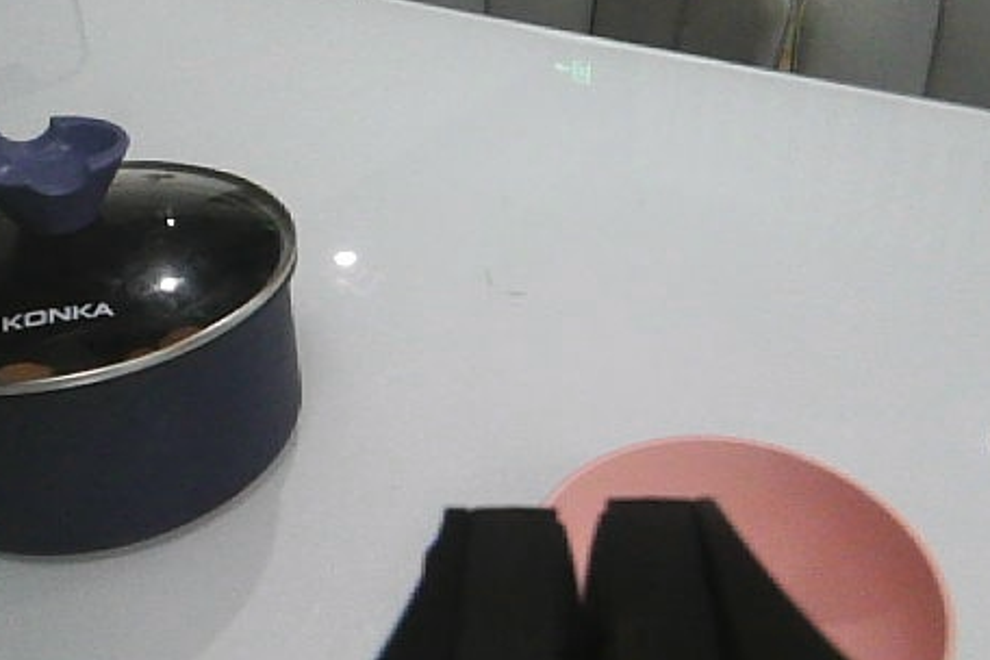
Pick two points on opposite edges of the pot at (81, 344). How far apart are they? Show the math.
Physical size ≈ 16.4 cm
Edge pixels: (83, 118), (83, 550)
Size in pixels = 550 - 118 = 432 px
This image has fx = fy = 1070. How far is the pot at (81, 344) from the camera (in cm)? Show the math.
Distance from the camera = focal length * physical size / size in pixels = 1070 * 16.4 / 432 = 40.6 cm
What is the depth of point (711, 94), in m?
0.825
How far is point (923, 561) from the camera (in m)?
0.353
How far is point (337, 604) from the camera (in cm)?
39.5
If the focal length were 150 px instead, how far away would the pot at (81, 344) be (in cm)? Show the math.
Distance from the camera = focal length * physical size / size in pixels = 150 * 16.4 / 432 = 5.7 cm
